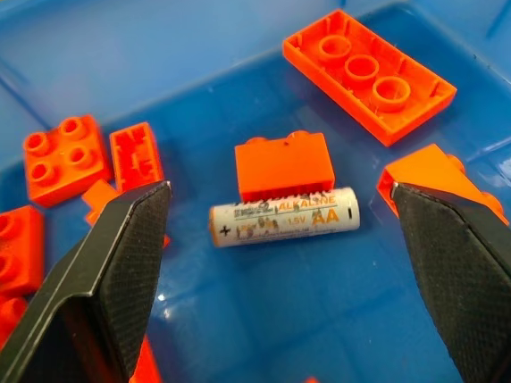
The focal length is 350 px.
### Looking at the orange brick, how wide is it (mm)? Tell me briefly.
23 mm or so.

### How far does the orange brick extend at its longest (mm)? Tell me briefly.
around 35 mm

